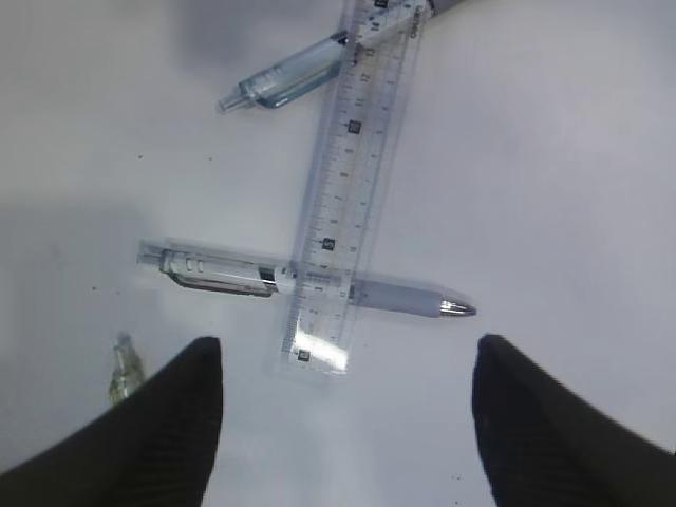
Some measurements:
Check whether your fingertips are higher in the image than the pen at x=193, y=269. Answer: No.
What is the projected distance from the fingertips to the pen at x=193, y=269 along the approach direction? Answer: Something like 10.2 centimeters.
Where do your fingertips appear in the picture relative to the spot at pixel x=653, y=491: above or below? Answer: In the picture, the fingertips are above the spot at pixel x=653, y=491.
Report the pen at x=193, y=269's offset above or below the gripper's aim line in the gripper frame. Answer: Move 2.1 centimeters down.
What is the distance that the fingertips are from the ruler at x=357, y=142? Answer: Around 11.7 centimeters to the ruler at x=357, y=142.
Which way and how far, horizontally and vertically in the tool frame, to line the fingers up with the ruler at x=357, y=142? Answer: Move 0.5 centimeters right and 3.2 centimeters up.
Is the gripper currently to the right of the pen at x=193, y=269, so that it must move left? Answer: Yes
